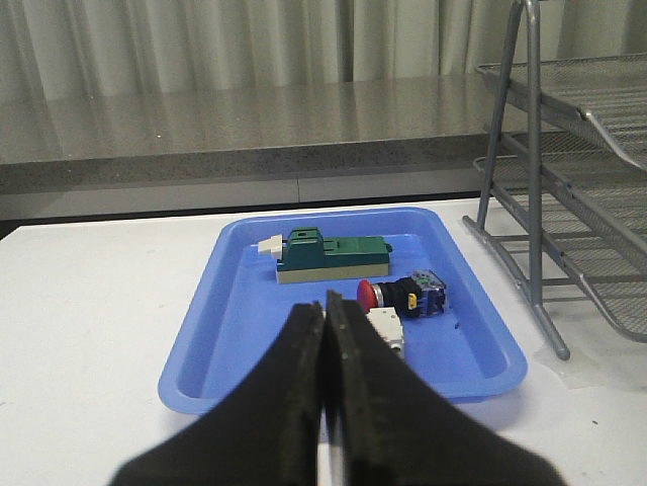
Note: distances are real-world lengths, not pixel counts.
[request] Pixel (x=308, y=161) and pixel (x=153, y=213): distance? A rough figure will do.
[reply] 24 cm
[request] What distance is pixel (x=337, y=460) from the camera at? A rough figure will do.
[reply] 9 cm
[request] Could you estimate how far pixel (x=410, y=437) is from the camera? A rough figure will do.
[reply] 6 cm
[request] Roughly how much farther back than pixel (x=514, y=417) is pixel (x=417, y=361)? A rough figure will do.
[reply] 5 cm
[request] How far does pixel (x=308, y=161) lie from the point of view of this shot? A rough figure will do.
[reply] 69 cm
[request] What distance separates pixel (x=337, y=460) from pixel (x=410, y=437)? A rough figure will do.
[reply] 3 cm
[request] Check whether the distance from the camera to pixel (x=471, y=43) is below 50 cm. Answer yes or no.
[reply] no
